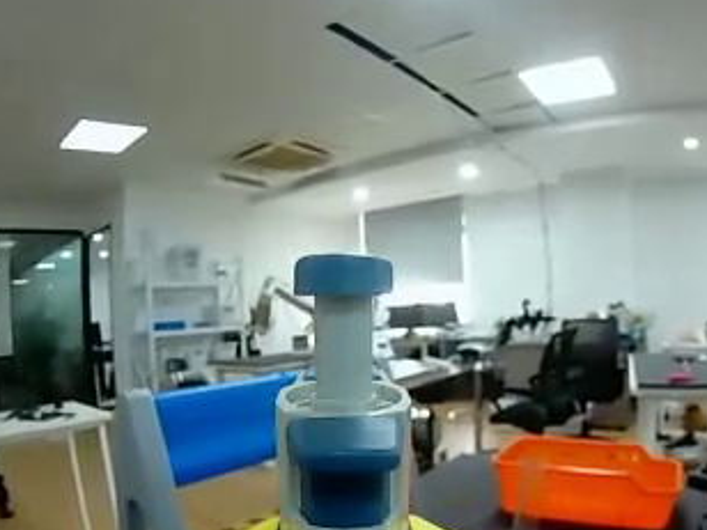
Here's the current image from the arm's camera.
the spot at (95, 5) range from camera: 192 centimeters
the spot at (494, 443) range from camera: 338 centimeters
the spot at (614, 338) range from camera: 316 centimeters
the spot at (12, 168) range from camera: 369 centimeters
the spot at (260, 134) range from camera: 398 centimeters
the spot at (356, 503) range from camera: 8 centimeters
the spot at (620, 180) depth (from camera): 476 centimeters
